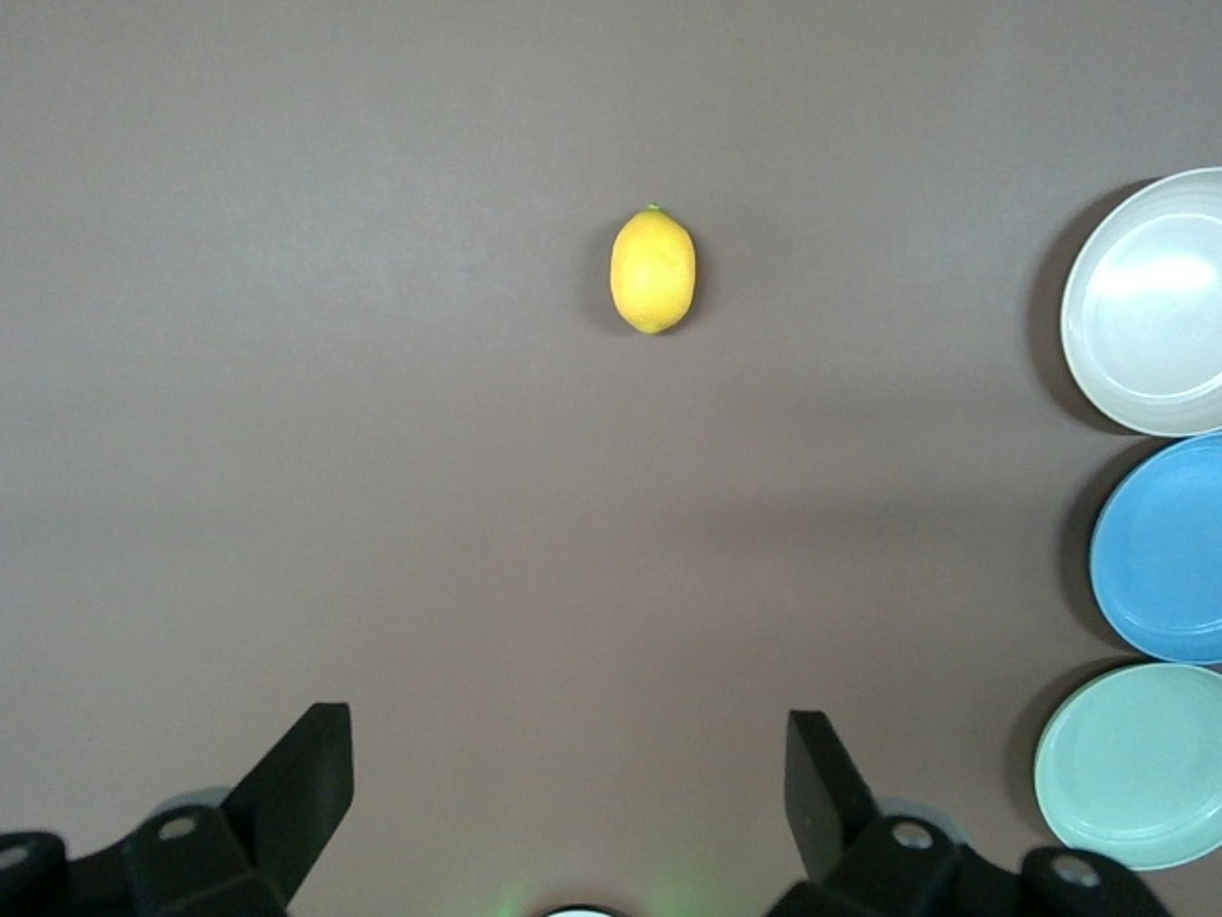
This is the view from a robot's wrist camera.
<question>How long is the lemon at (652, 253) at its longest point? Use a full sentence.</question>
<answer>The overall length of the lemon at (652, 253) works out to 93 mm.</answer>
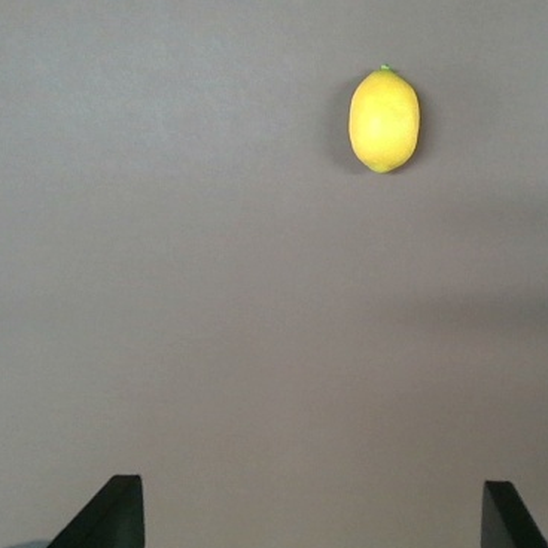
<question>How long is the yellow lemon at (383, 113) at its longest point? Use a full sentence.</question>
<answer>The overall length of the yellow lemon at (383, 113) works out to 92 mm.</answer>
